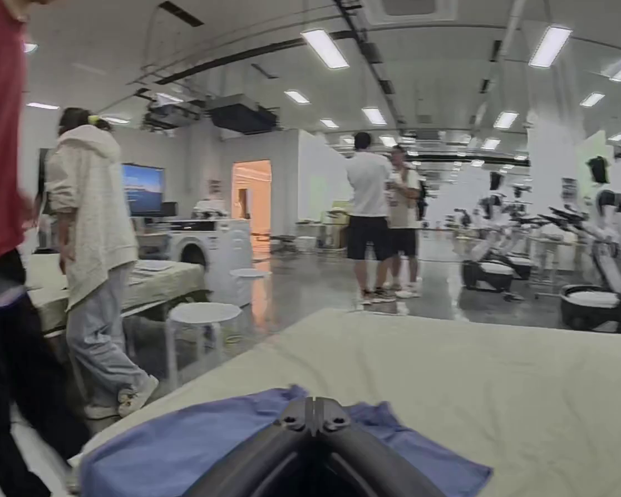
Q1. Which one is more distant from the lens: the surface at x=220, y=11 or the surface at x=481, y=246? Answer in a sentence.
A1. The more distant is the surface at x=220, y=11.

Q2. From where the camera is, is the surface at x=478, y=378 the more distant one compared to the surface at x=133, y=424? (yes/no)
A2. yes

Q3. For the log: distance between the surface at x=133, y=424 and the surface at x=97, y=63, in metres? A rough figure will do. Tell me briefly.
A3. About 9.3 metres apart.

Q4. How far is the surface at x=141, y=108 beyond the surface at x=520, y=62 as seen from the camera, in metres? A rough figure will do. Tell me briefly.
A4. Roughly 1.6 metres farther from the camera.

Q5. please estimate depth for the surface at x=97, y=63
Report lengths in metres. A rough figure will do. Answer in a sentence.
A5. That's 6.1 metres.

